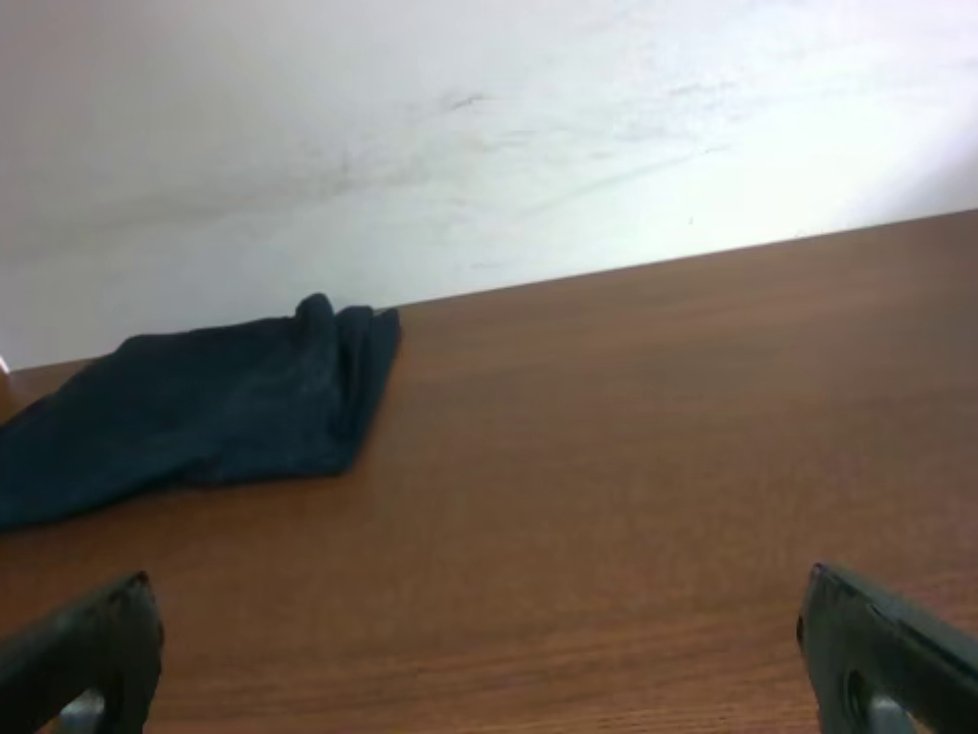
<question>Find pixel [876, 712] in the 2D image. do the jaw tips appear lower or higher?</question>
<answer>higher</answer>
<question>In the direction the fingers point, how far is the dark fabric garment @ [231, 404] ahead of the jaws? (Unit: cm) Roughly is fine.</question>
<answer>34</answer>
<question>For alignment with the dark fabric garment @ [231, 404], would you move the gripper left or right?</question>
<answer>left</answer>
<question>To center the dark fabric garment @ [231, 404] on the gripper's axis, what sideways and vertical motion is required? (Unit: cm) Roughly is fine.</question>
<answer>18 left / 16 down</answer>
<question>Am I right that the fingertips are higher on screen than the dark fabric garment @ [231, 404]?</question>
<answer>no</answer>
